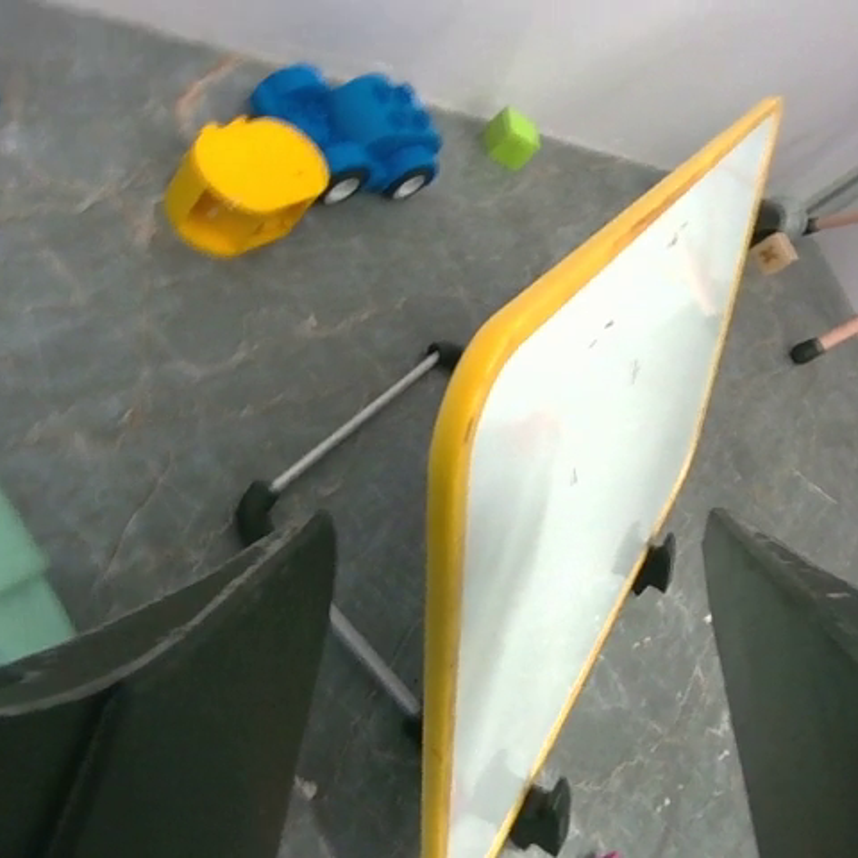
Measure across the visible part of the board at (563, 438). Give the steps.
Actual size ≈ 16.7 cm
Edge pixels: (422, 816), (659, 183)
Size in pixels = √((659 - 422)² + (816 - 183)²) = 676 px
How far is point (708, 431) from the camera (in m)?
0.545
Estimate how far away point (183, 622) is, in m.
0.096
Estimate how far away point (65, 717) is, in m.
0.066
